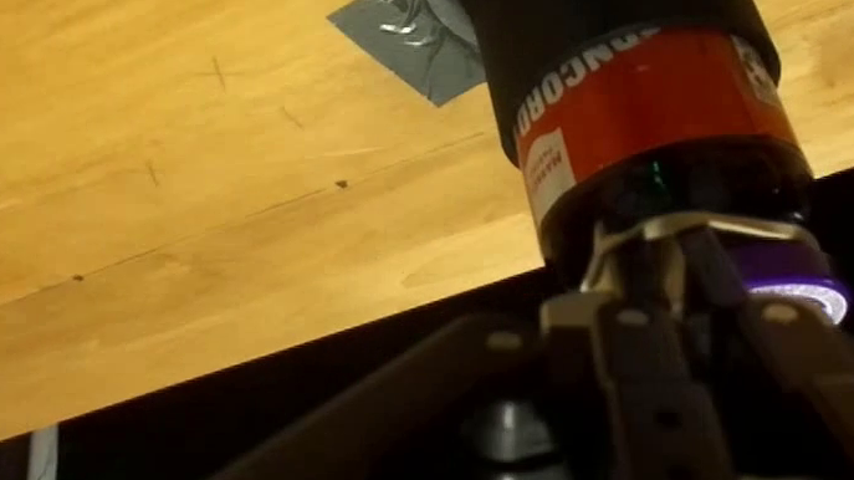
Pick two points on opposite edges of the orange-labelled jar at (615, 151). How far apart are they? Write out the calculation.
True size: about 6.6 cm
Edge pixels: (524, 175), (781, 108)
Size in the image = sqrt((781 - 524)^2 + (175 - 108)^2) = 266 px
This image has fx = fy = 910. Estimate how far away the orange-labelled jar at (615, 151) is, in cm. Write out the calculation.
Distance from the camera = focal length * true size / size in the image = 910 * 6.6 / 266 = 22.6 cm
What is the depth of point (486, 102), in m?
0.361
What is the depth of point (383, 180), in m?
0.397
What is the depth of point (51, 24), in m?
0.279
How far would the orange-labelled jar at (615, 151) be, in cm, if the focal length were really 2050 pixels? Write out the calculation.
Distance from the camera = focal length * true size / size in the image = 2050 * 6.6 / 266 = 50.9 cm
